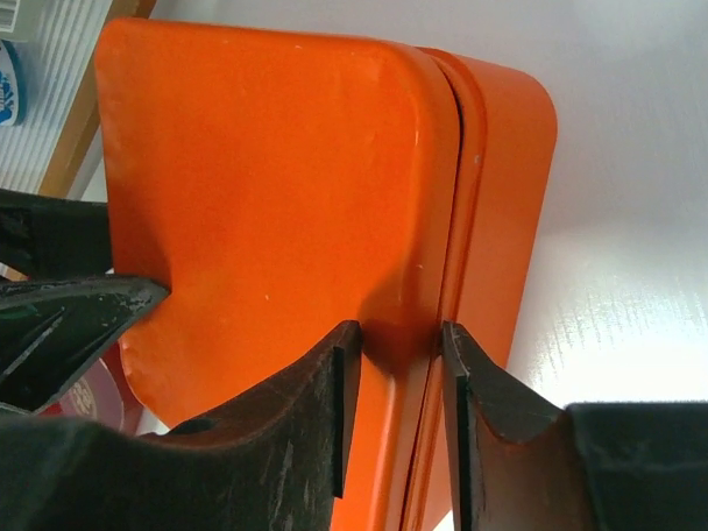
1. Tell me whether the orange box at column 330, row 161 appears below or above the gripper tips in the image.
above
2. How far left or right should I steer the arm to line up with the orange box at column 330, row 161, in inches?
0.8 inches left
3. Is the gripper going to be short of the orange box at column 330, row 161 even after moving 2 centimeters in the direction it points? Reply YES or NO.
YES
